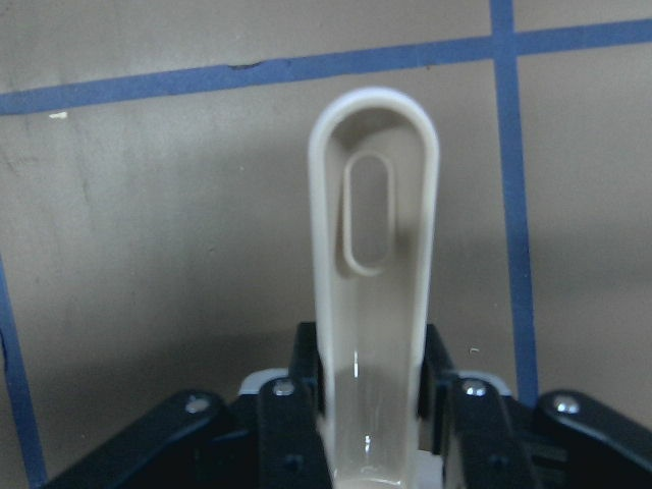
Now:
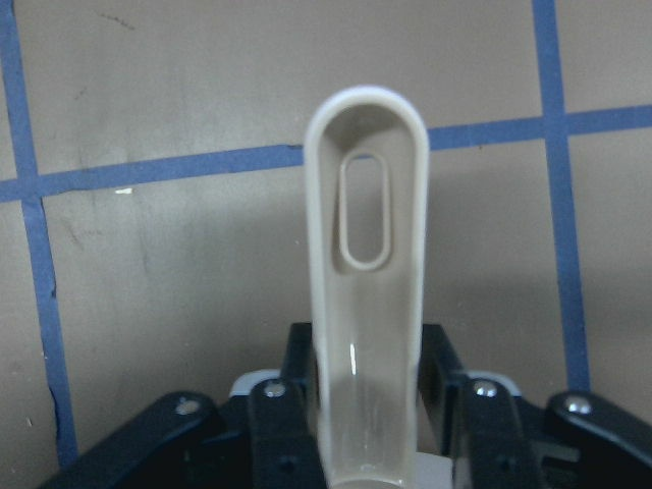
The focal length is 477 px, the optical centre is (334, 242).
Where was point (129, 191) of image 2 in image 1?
[64, 115]
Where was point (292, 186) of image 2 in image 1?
[235, 109]
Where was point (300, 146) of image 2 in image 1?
[242, 66]
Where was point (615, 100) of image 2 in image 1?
[565, 19]
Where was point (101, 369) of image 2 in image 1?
[45, 299]
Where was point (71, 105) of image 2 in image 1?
out of view
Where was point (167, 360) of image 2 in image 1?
[113, 289]
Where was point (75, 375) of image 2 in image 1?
[19, 306]
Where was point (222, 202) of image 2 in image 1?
[163, 126]
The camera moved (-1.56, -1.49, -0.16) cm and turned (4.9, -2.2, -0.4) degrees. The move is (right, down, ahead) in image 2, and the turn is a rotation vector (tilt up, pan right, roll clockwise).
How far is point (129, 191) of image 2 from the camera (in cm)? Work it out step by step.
Match in image 1: (64, 115)
Lens distortion: small
With the camera's turn undone = (64, 115) rotated by (-4.9, 2.2, 0.4) degrees = (93, 158)
Disparity in x = 93 - 129 = -36 px
Pixels from centre = 93 - 334 = -241 px
Depth = (focal length × move right - pixels from centre × move ahead) / disparity = (477 × (-1.56) - (-241) × (-0.16)) / (-36) = (-744.12 - 38.56) / (-36) = -782.68 / (-36) = 21.7 cm
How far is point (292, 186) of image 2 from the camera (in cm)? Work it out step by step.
Match in image 1: (235, 109)
Lens distortion: small
With the camera's turn undone = (235, 109) rotated by (-4.9, 2.2, 0.4) degrees = (256, 152)
Disparity in x = 256 - 292 = -36 px
Pixels from centre = 256 - 334 = -78 px
Depth = (focal length × move right - pixels from centre × move ahead) / disparity = (477 × (-1.56) - (-78) × (-0.16)) / (-36) = (-744.12 - 12.48) / (-36) = -756.6 / (-36) = 21.0 cm
